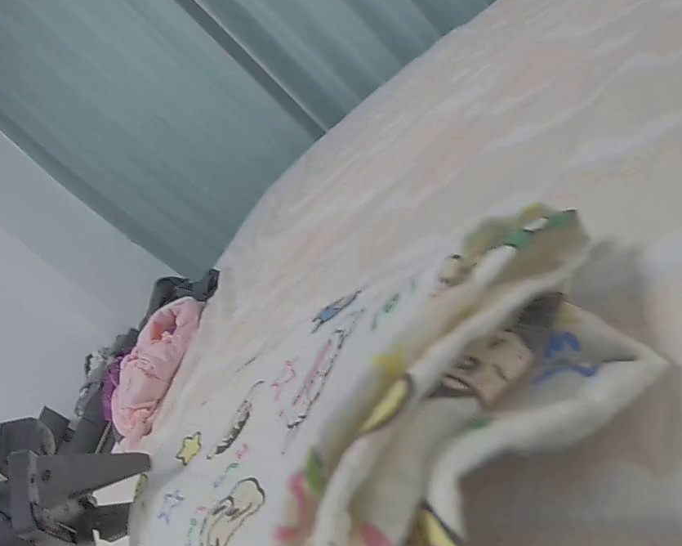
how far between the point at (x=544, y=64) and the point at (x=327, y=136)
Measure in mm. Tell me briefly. Around 1092 mm.
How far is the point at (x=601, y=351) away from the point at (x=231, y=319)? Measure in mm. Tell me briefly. About 522 mm apart.
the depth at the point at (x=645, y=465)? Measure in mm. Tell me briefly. Depth: 72 mm.
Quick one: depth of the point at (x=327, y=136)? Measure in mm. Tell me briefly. Estimated at 1356 mm.
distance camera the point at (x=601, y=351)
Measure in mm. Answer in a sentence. I'd estimate 91 mm.
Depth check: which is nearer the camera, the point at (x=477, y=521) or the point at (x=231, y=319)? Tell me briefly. The point at (x=477, y=521).
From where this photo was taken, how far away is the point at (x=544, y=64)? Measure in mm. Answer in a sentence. Its depth is about 311 mm.
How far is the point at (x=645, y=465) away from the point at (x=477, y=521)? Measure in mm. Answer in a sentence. The distance is about 52 mm.
